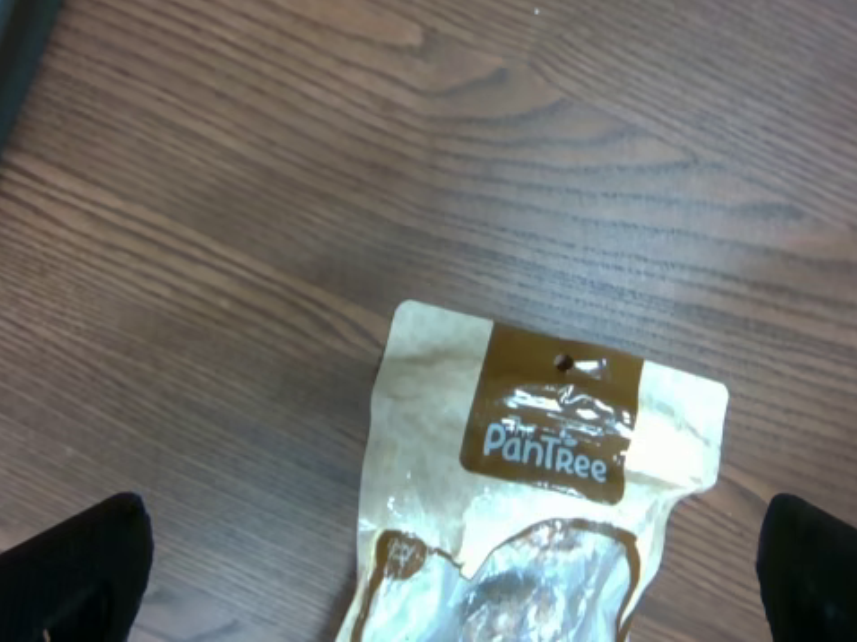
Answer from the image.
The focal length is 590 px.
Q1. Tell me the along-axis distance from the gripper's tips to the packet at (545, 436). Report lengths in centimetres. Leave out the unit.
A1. 13.0

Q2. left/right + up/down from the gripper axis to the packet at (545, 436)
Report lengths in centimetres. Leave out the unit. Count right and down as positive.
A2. (4.3, 8.1)

